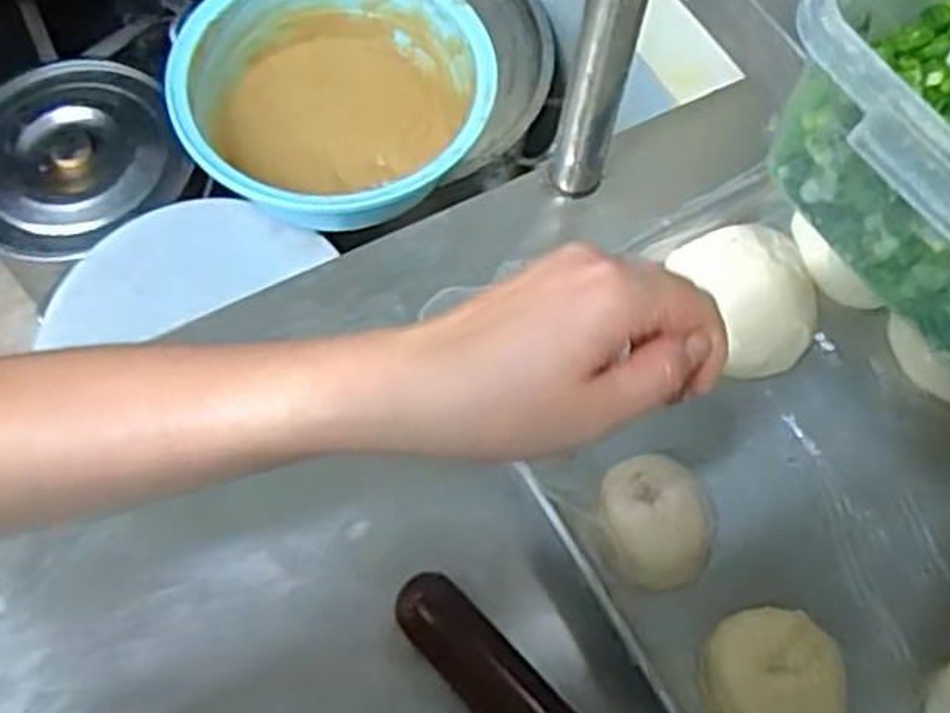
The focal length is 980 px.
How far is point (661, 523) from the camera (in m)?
0.575
